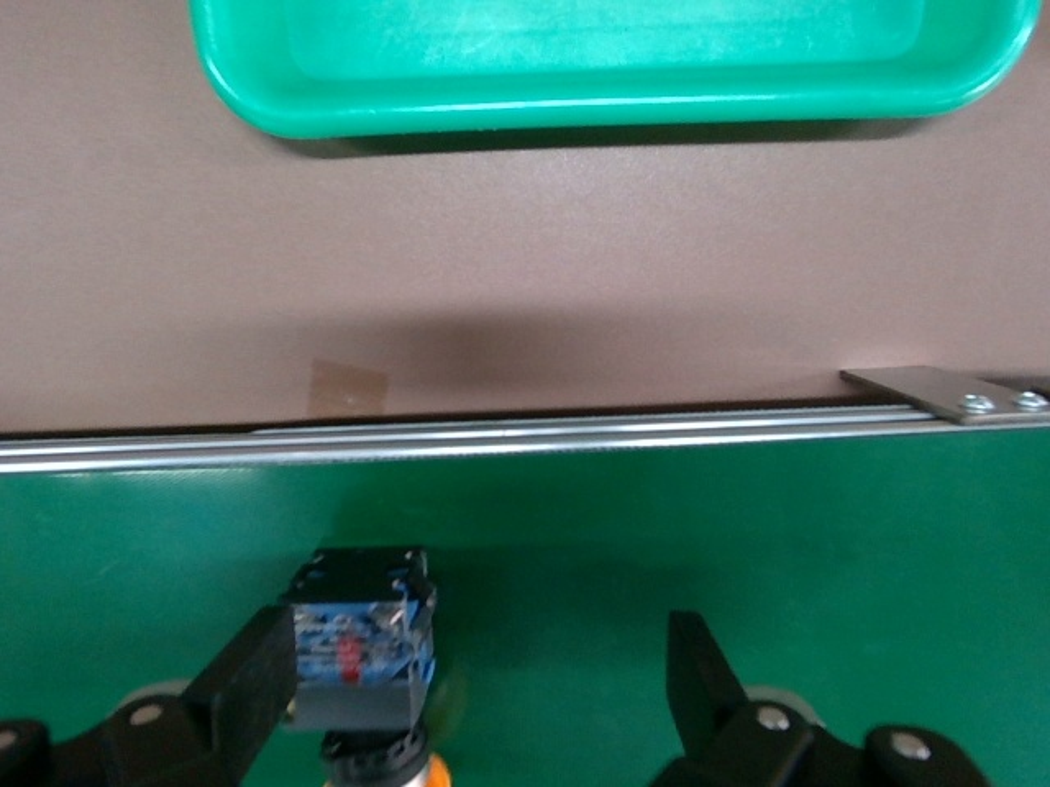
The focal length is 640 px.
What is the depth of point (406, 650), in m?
0.19
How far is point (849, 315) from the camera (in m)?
0.23
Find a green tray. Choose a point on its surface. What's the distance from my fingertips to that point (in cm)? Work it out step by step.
Where the fingertips would meet: pixel (487, 627), depth ≈ 16.4 cm
Green tray: pixel (301, 66), depth ≈ 21.3 cm
Forward = object depth − fingertip depth = 21.3 − 16.4 = 4.9 cm
Right of the fingertips ≈ -6.6 cm
Down from the fingertips ≈ -17.2 cm
Distance = √(forward² + right² + down²) = √(4.9² + (-6.6)² + (-17.2)²) = 19.1 cm
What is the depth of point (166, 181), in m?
0.23
